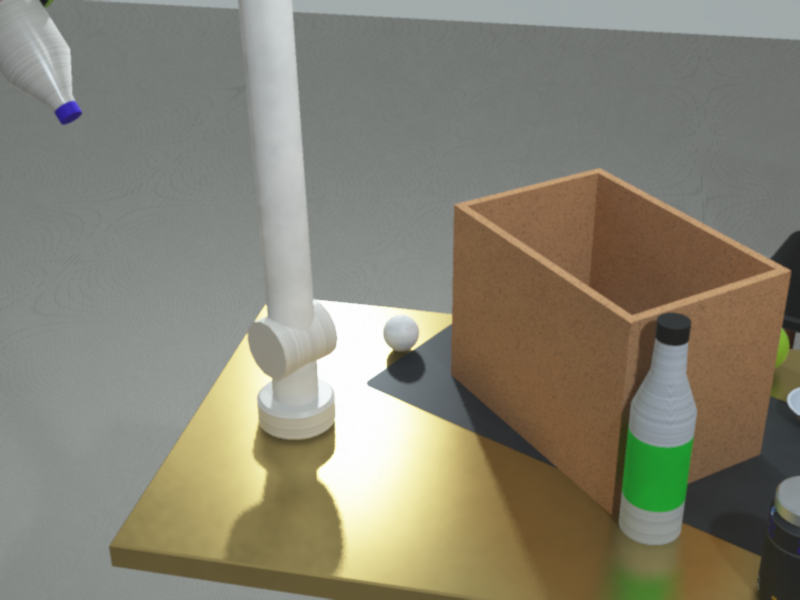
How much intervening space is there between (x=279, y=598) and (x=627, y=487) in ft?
4.354

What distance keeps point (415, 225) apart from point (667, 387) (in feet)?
8.964

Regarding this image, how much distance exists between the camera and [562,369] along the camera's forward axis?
1.213m

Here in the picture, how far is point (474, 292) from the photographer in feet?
4.364

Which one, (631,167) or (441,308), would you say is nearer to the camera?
(441,308)

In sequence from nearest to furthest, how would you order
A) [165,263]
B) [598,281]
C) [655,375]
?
[655,375]
[598,281]
[165,263]

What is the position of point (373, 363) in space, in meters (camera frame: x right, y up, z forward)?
(-0.032, -0.076, 1.452)

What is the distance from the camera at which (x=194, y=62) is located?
5.247 metres

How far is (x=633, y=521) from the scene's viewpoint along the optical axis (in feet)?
3.798

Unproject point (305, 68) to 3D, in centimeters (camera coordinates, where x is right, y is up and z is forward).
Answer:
(-40.4, 98.9, 516.5)

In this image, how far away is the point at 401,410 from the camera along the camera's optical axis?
1.364m

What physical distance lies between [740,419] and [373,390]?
41.2 centimetres

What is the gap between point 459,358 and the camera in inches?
55.10

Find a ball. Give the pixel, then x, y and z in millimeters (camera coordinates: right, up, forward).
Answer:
(400,332), at (1, -39, 1446)

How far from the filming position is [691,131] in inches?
176.78

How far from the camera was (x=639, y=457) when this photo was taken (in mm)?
1122

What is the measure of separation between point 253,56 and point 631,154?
10.884 ft

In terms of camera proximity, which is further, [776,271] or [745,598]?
[776,271]
